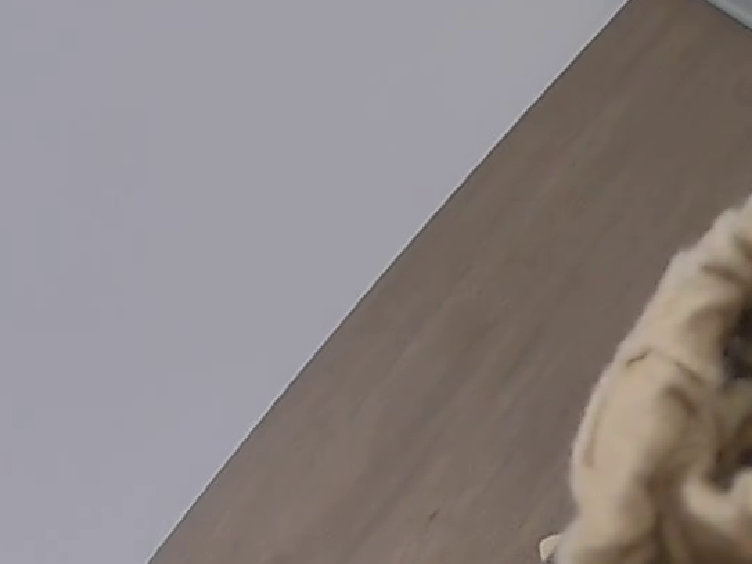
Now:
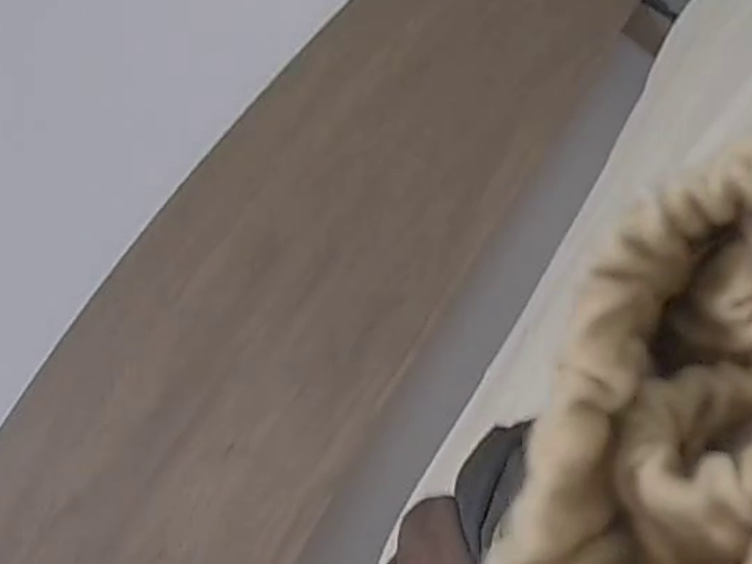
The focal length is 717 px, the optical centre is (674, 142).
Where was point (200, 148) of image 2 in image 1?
[407, 225]
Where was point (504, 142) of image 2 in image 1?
[698, 228]
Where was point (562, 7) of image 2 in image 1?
[751, 94]
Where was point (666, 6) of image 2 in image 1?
out of view
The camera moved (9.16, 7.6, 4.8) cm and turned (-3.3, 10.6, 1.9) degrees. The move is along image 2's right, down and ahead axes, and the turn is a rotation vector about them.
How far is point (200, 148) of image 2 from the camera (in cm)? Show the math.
In image 1: (407, 225)
Lens distortion: too large to triangulate
Depth by eye ≈ 91.9 cm
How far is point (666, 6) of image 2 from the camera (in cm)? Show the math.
In image 1: out of view, so can't triangulate
Depth by eye ≈ 133.1 cm
